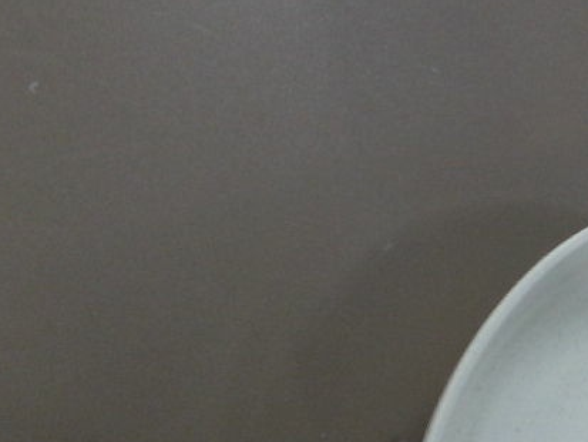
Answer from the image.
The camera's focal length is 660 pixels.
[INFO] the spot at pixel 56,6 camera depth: 179 mm.
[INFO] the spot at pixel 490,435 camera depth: 174 mm.
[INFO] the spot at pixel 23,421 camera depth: 153 mm.
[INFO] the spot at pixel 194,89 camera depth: 184 mm.
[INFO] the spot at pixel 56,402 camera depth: 156 mm.
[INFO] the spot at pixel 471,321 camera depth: 191 mm.
